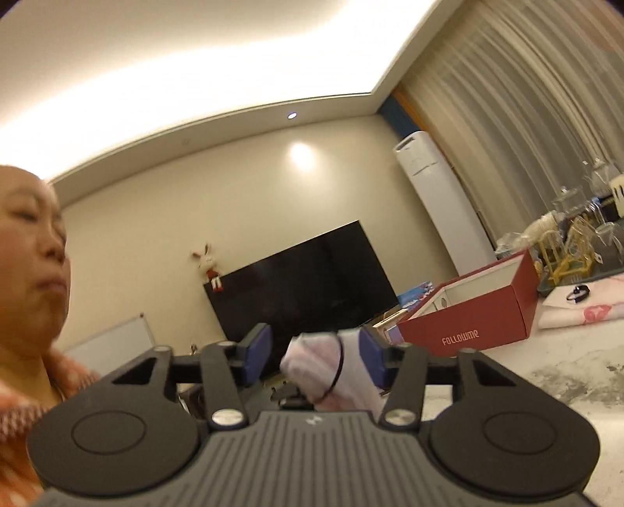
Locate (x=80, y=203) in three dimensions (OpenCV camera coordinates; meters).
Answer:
(-1.942, -0.544, 1.778)

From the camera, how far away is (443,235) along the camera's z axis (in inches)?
89.65

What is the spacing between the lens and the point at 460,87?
1.947 meters

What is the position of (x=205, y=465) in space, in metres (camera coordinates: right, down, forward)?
(-0.020, 0.035, 0.041)

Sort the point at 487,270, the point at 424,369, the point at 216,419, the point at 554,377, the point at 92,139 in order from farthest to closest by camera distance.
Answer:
the point at 92,139, the point at 487,270, the point at 554,377, the point at 424,369, the point at 216,419

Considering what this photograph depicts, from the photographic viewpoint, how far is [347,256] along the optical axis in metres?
2.157

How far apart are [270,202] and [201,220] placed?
54.3 cm

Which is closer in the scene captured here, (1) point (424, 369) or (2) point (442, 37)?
(1) point (424, 369)

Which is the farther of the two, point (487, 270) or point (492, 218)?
point (492, 218)

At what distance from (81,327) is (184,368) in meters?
2.289

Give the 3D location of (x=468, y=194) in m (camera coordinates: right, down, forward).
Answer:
(1.373, -0.683, 2.316)

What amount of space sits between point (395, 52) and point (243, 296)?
2349 millimetres

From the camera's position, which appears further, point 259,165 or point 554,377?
point 259,165

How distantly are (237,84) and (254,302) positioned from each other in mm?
1547

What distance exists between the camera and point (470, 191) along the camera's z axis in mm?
2295

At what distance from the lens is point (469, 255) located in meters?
2.150

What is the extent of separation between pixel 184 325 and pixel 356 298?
48.59 inches

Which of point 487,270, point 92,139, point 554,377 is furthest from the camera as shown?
point 92,139

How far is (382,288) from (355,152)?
1.269m

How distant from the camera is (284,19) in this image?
131.7 centimetres

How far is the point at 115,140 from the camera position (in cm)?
156.8

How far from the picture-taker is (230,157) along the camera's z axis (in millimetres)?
2206

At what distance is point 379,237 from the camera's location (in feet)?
7.675
